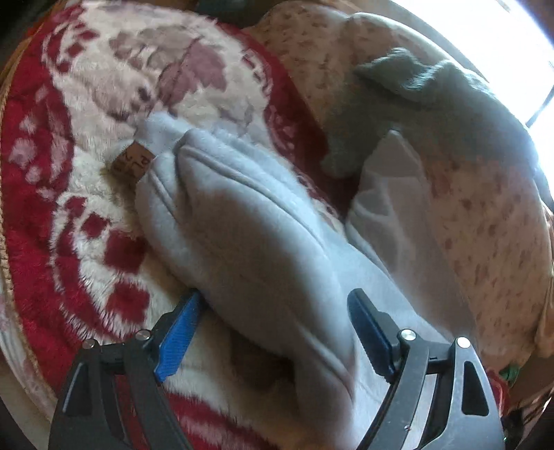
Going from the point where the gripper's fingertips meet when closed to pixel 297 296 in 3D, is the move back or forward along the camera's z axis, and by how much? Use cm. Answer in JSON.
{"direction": "back", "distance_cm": 3.6}

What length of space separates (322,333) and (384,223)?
249 millimetres

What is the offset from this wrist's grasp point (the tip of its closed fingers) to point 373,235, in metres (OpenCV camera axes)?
(0.143, -0.032, 0.158)

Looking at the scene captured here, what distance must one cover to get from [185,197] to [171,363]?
88mm

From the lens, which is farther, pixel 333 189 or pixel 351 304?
pixel 333 189

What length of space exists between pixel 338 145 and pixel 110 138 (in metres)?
0.35

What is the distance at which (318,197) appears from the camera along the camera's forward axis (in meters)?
0.33

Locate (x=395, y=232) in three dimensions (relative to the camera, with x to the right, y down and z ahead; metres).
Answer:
(0.183, -0.001, 0.291)

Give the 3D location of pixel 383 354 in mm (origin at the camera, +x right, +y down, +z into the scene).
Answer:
(44, 49, 68)

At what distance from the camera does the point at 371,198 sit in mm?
299

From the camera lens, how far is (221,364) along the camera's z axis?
103 millimetres

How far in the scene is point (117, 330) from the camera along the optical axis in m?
0.08

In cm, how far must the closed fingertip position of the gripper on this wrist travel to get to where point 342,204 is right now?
27.5

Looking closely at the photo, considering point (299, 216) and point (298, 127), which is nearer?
point (299, 216)

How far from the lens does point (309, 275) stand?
0.10m

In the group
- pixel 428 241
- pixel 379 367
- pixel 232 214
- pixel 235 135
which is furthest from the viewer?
pixel 428 241

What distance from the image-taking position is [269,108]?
12.86 inches

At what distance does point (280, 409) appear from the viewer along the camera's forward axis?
9.6 centimetres

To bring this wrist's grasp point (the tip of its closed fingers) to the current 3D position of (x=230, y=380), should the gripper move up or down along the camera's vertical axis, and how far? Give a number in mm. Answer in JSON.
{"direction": "down", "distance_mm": 50}

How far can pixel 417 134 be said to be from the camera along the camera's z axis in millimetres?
316

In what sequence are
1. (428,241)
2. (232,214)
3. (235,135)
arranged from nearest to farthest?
1. (232,214)
2. (235,135)
3. (428,241)

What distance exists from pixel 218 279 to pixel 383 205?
27.2 cm

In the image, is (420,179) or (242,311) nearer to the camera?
(242,311)

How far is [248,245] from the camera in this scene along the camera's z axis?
0.336 ft

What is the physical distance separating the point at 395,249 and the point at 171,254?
0.986ft

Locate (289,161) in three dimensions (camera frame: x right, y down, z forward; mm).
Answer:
(23, -122, 346)

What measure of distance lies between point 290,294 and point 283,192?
5.1cm
